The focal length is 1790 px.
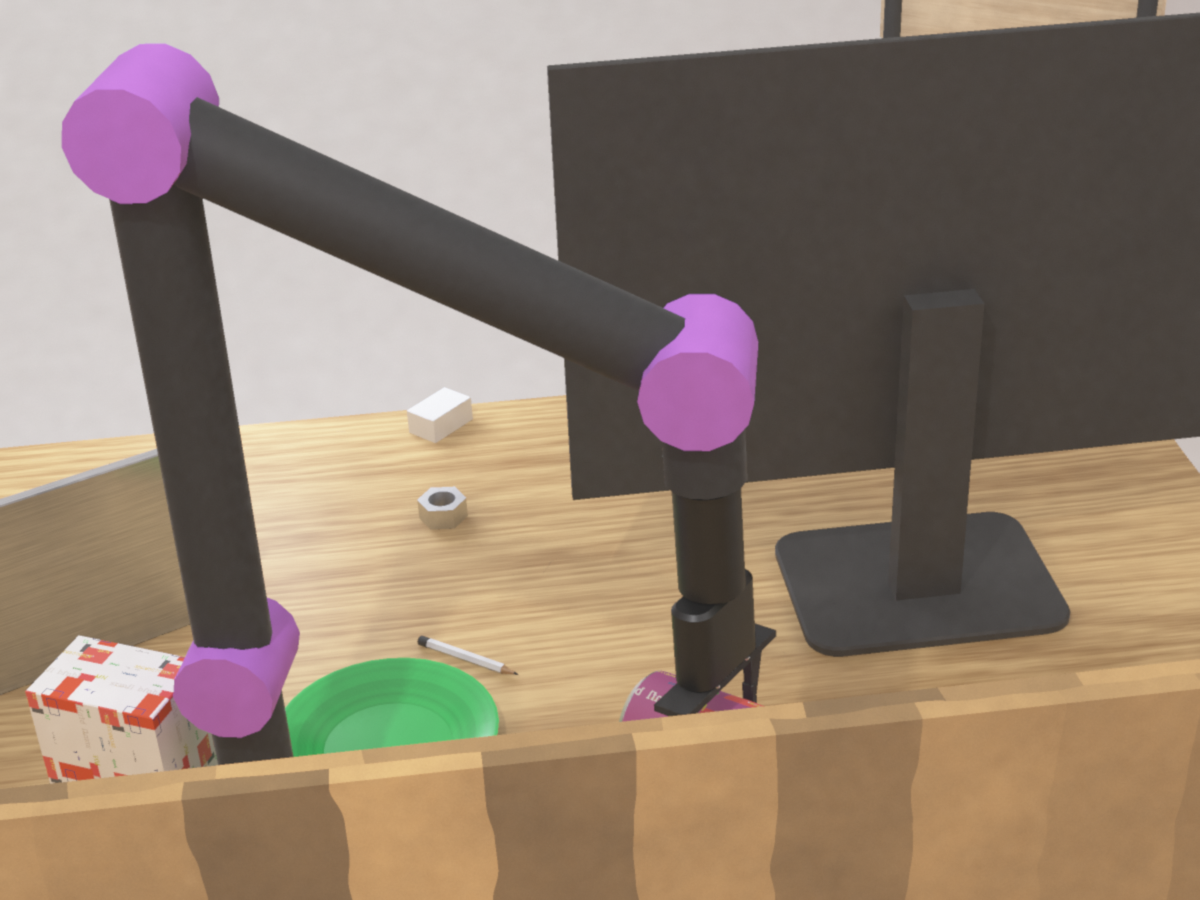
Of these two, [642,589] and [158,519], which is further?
[642,589]

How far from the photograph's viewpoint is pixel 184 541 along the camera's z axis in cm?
107.5

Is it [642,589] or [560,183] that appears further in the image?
[642,589]

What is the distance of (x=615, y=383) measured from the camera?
1.367 meters

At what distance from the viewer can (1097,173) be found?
1.324m

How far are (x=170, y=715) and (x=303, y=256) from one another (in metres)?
2.454

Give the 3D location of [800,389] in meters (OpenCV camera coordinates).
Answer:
(0.156, -0.047, 1.391)

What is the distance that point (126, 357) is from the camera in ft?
10.526

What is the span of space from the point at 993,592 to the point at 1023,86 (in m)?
0.430

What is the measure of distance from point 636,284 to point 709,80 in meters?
0.163

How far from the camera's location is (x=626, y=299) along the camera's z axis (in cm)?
99.0

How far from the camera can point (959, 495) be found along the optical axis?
1.430 m

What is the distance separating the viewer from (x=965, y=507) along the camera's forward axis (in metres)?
1.437

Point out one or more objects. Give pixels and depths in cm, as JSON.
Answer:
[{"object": "nut", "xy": [442, 508], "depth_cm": 160.4}, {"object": "pencil", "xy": [464, 655], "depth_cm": 144.4}]

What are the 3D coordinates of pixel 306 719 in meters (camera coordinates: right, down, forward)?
(-0.226, 0.207, 1.374)

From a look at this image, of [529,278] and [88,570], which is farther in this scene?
[88,570]

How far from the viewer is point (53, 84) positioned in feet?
14.581

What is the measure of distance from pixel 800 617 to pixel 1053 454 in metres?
0.361
